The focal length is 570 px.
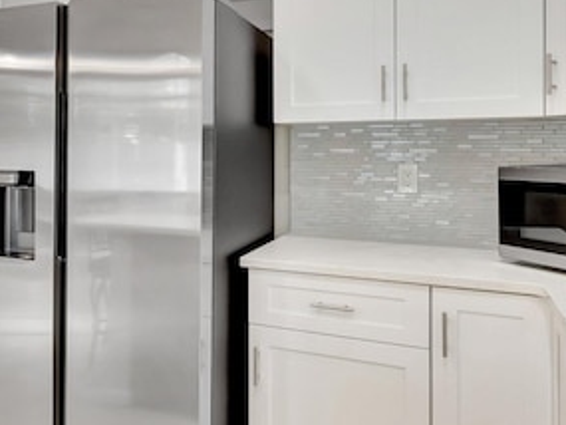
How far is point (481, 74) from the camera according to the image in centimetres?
199

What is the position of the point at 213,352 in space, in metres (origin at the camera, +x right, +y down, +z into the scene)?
(-0.23, 0.44, 1.84)

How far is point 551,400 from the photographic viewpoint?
69.8 inches

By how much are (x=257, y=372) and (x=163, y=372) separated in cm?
33

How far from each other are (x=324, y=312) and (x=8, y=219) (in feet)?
3.85

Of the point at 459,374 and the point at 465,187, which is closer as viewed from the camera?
the point at 459,374

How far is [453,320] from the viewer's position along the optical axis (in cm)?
182

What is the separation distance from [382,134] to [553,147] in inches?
22.3

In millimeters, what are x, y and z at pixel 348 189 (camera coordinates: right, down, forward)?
(244, -101, 2434)

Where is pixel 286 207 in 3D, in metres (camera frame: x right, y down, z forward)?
(0.00, -0.03, 2.50)

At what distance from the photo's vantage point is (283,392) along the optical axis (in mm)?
1962

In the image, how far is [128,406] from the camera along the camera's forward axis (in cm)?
182

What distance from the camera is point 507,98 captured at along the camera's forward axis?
1.98m

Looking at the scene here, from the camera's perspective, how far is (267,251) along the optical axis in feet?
6.79

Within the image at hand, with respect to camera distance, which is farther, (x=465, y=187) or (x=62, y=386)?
(x=465, y=187)

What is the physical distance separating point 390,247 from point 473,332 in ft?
1.71

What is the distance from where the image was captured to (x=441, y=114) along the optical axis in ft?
6.66

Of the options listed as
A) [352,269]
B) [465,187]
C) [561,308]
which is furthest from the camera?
[465,187]

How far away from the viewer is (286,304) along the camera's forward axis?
1.93 metres

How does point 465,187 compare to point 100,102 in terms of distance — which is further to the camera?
point 465,187

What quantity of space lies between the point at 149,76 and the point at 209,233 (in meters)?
0.53

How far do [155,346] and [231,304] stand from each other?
1.03 feet

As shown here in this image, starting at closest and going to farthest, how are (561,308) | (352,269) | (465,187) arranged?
(561,308), (352,269), (465,187)
